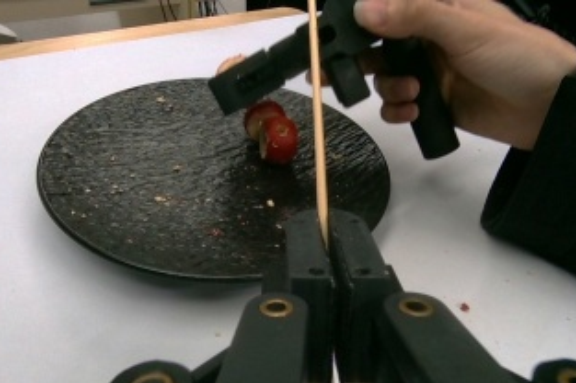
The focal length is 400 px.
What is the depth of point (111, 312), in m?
0.18
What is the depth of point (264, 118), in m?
0.26
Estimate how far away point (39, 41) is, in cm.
44.4
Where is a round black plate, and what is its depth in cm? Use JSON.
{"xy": [162, 194], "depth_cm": 23.1}
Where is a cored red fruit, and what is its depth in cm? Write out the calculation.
Pixel: (276, 126)
Endpoints: (278, 116), (278, 162)
Apparent span = 162 - 116 = 46 px
Actual span: about 2.9 cm
Depth = focal length * actual span / apparent span = 400 * 2.9 / 46 = 25.2 cm
